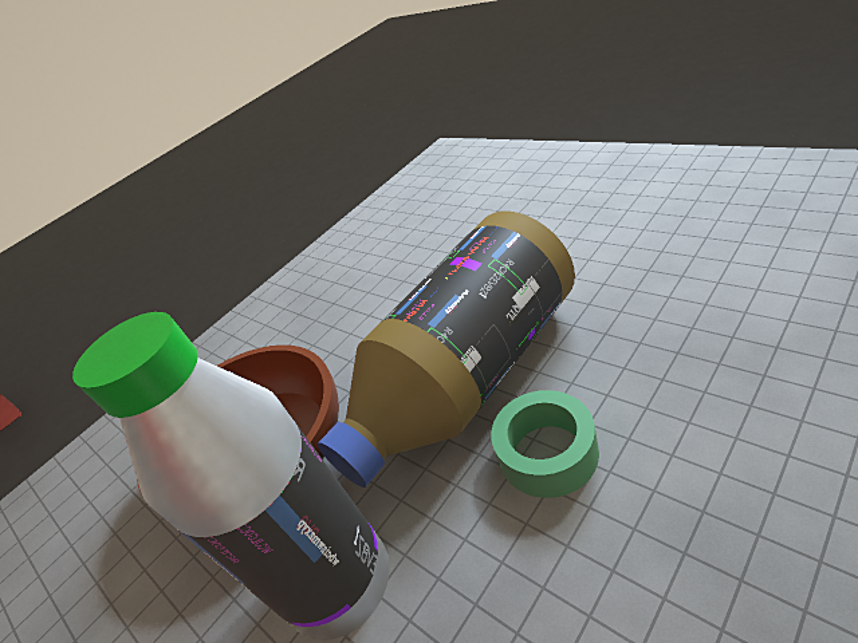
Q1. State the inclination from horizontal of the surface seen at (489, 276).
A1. About 30°.

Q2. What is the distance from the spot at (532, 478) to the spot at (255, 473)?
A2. About 124mm.

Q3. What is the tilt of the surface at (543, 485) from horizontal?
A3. About 90°.

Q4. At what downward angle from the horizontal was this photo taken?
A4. About 38°.

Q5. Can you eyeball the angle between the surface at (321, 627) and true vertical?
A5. About 1°.

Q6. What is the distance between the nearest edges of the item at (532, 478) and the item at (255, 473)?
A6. About 65mm.

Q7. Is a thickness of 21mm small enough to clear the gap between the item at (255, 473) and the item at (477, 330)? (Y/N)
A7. N.

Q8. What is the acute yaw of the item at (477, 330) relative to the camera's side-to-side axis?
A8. About 51°.

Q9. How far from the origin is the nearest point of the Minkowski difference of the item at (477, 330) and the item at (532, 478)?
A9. About 10mm.

